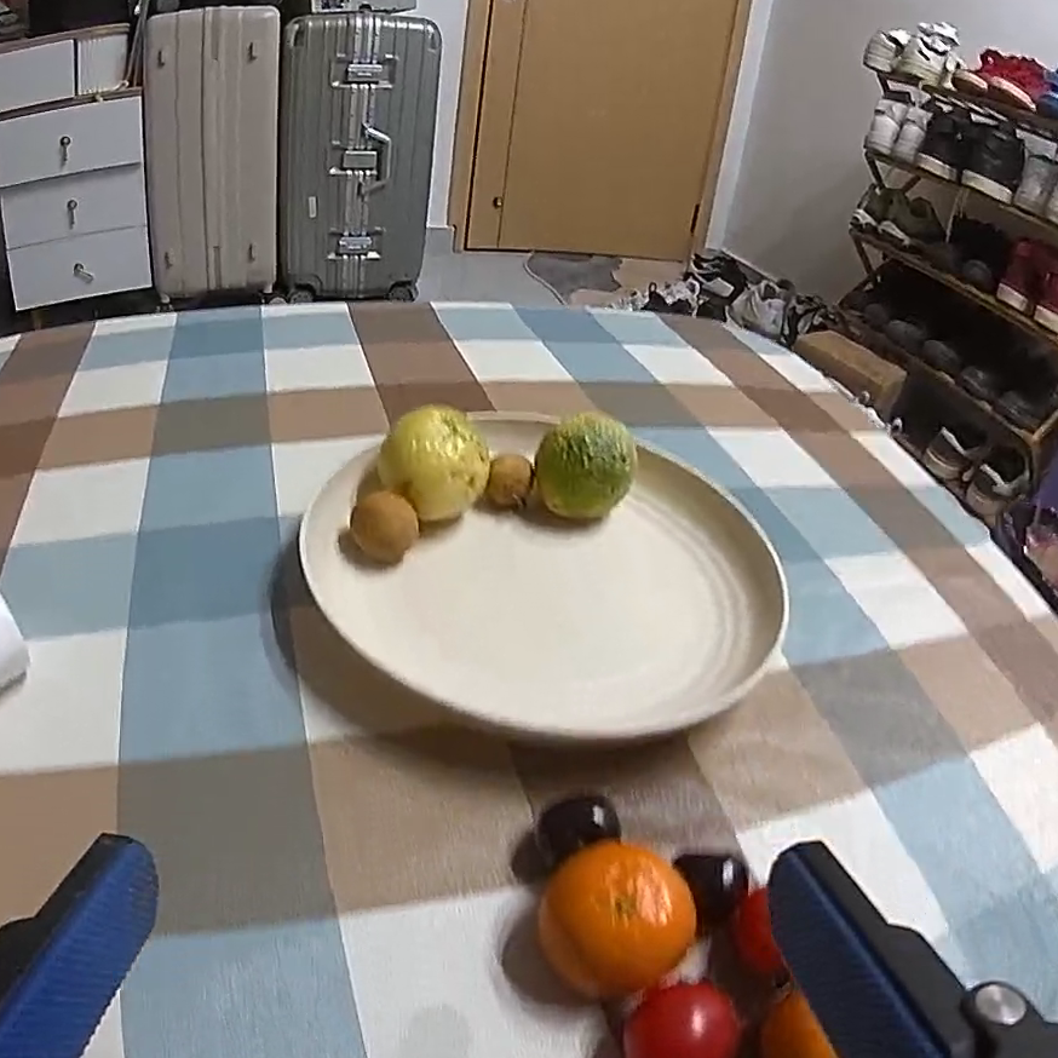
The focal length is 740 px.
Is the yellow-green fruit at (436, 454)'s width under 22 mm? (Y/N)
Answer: N
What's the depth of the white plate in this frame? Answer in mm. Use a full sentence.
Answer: The depth of the white plate is 295 mm.
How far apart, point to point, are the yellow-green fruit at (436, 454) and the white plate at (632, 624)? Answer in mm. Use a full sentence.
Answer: As the crow flies, the yellow-green fruit at (436, 454) to the white plate at (632, 624) is 105 mm.
